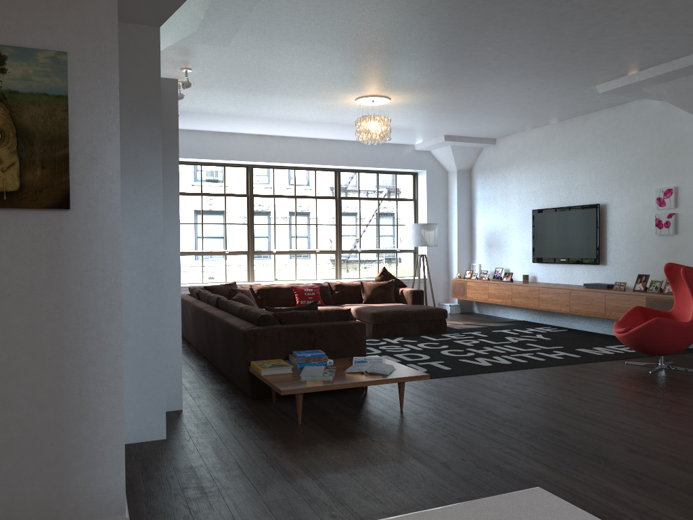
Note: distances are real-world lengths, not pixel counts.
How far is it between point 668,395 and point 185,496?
3.76 metres

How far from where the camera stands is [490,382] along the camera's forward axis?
5.22m

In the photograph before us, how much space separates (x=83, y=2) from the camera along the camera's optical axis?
2346 millimetres

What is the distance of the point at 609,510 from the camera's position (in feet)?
8.75

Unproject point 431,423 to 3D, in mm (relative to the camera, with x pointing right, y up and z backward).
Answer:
(568, -1092, -4010)

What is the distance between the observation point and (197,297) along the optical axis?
24.8 feet

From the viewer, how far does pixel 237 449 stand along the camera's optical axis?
11.6 feet

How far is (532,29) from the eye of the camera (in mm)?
5021

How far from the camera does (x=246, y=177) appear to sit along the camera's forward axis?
388 inches

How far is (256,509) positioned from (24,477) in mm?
974

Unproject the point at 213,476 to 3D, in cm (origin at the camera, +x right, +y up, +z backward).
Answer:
(-69, -112, -311)

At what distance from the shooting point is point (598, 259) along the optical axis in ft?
26.3

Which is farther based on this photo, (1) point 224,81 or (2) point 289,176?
(2) point 289,176

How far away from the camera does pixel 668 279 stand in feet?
19.6

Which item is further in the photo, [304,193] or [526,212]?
[304,193]

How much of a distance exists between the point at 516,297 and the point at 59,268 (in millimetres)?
7611

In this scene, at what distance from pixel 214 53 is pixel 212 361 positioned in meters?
2.98

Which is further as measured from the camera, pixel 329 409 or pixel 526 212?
pixel 526 212

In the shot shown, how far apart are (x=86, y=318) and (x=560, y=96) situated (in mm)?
6486

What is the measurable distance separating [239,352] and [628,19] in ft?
13.5

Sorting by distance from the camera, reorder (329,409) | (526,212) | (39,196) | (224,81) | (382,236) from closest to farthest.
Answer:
(39,196) → (329,409) → (224,81) → (526,212) → (382,236)

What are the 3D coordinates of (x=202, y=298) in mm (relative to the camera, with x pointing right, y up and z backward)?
(-1752, -466, -7310)

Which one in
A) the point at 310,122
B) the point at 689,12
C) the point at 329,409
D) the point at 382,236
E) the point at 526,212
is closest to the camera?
the point at 329,409
